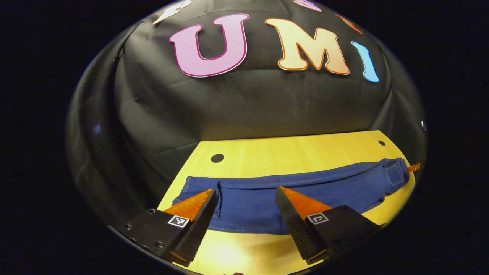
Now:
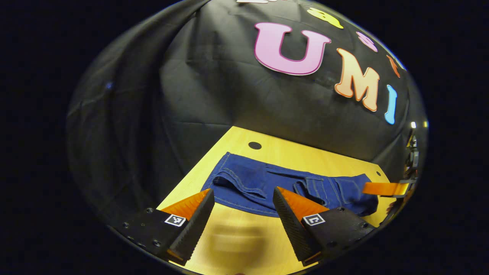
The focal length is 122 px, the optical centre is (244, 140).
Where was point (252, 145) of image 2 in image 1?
[215, 158]
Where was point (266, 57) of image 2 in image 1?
[190, 68]
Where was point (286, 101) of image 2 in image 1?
[231, 102]
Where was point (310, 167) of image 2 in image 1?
[280, 165]
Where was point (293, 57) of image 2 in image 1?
[216, 54]
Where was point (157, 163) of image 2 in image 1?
[157, 191]
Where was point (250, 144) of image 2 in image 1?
[212, 158]
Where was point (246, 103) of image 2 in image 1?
[197, 118]
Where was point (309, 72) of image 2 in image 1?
[239, 61]
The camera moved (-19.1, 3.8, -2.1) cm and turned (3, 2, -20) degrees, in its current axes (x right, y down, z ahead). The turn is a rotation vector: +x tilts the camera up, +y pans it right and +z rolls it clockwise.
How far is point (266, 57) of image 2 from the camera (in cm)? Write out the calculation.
In image 1: (190, 68)
Lens distortion: too large to triangulate
Depth by eye: about 38.7 cm
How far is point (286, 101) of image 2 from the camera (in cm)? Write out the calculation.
In image 1: (231, 102)
Lens distortion: too large to triangulate
Depth by eye: about 48.1 cm
